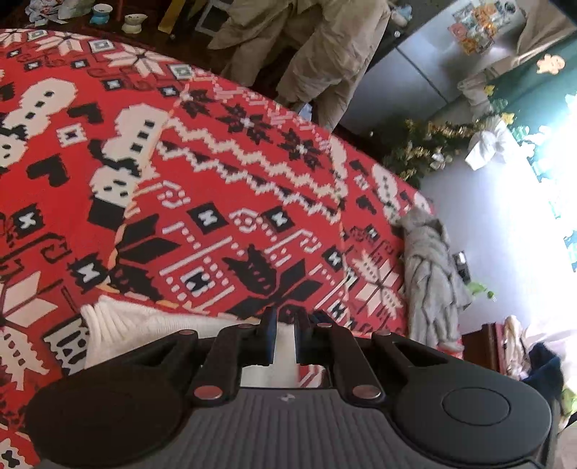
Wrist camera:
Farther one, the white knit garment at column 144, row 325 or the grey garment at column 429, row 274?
I'd go with the grey garment.

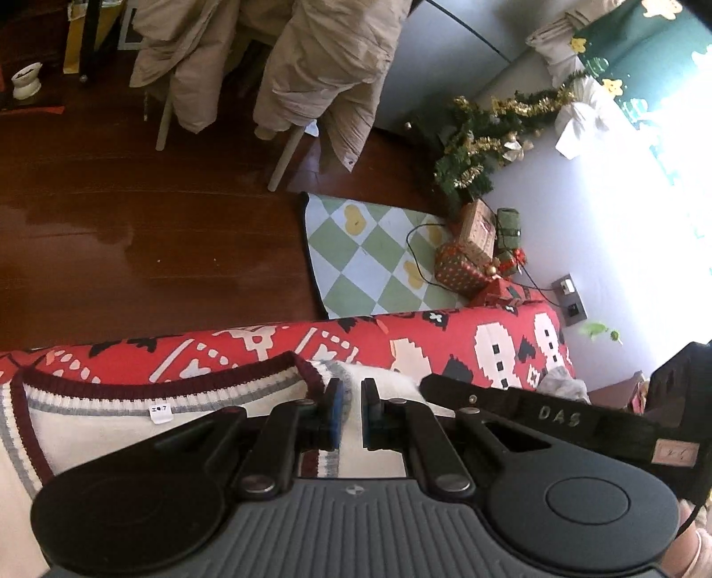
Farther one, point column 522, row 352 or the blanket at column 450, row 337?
I'd go with point column 522, row 352.

